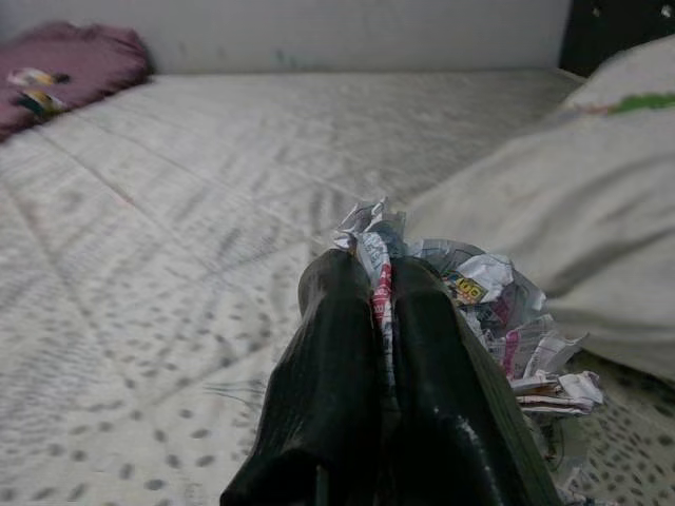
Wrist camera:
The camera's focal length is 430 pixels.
Prompt: What's farther from the viewpoint: the spot at pixel <24, 106> or the spot at pixel <650, 315>?
Response: The spot at pixel <24, 106>

Prompt: the spot at pixel <142, 238> further than 89 centimeters from cam
Response: No

Prompt: In terms of distance to the camera, which is greater: the spot at pixel <285, 122> or the spot at pixel <196, 486>?
Response: The spot at pixel <285, 122>

Prompt: Can you tell how much farther the camera is from the spot at pixel <19, 439> than from the spot at pixel <379, 230>? Roughly is fine.
Response: 12 centimeters

Prompt: dist the spot at pixel <379, 230> to the spot at pixel <650, 315>? Roughly is fine.
Response: 18 centimeters

